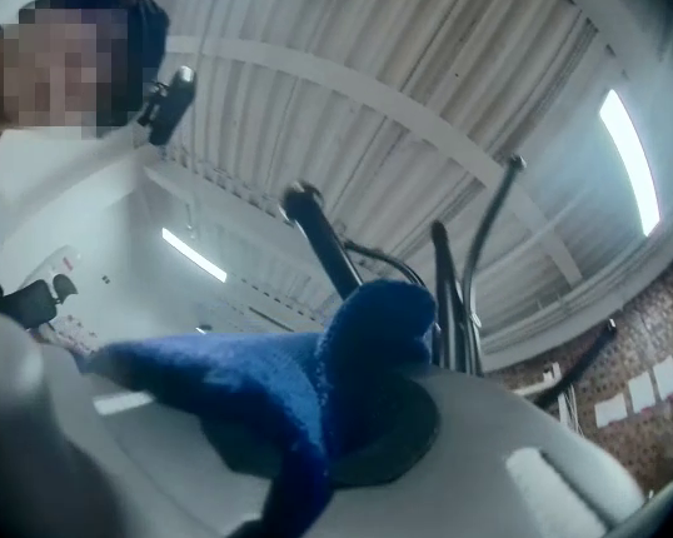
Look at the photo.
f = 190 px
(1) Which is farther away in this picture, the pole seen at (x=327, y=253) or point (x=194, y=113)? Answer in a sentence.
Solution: Point (x=194, y=113) is the farther one.
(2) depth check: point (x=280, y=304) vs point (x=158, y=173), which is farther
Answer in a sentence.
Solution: Point (x=280, y=304), it's more distant.
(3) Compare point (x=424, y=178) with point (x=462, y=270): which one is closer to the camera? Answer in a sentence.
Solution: I'd say point (x=424, y=178).
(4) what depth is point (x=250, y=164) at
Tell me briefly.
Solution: 1.68 m from the camera.
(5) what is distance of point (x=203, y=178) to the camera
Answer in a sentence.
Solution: It's about 1.96 m away.
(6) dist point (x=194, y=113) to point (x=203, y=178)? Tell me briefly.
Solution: Estimated: 0.83 m.
